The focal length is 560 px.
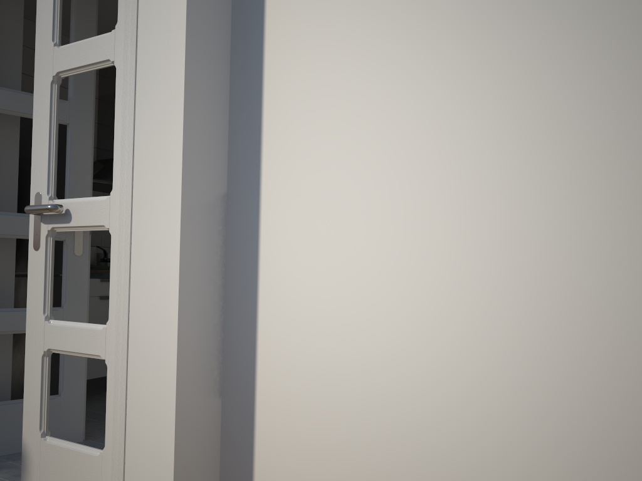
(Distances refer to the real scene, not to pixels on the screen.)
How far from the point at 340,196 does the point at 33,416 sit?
1411 millimetres

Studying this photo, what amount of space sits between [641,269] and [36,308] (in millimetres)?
1949

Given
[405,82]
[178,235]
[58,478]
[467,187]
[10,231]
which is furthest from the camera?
[10,231]

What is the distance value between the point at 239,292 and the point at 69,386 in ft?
4.67

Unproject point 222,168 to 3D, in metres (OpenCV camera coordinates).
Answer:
(-0.32, -0.31, 1.80)

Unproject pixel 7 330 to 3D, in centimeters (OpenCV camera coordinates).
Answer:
(-143, 31, 253)

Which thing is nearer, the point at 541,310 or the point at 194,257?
the point at 541,310

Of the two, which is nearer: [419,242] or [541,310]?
[541,310]

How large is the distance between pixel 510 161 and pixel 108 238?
375 centimetres

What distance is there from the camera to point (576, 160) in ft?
4.29

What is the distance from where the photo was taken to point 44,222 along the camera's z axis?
6.69 feet

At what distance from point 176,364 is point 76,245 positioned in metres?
1.39

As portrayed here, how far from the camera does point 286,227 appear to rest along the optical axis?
170cm

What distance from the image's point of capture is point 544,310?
1.33 meters

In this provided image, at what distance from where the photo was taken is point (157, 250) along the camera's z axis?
1.68m

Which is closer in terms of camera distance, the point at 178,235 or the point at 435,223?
the point at 435,223

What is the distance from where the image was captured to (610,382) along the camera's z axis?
4.13ft

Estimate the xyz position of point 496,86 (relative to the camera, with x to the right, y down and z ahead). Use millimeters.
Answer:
(444, -444, 1403)

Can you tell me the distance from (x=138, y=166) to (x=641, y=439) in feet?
5.04

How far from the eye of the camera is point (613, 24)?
50.3 inches

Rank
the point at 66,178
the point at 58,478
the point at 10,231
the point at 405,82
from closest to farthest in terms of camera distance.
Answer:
the point at 405,82 → the point at 58,478 → the point at 10,231 → the point at 66,178

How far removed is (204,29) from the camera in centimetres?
172

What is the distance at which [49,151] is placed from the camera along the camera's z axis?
204cm
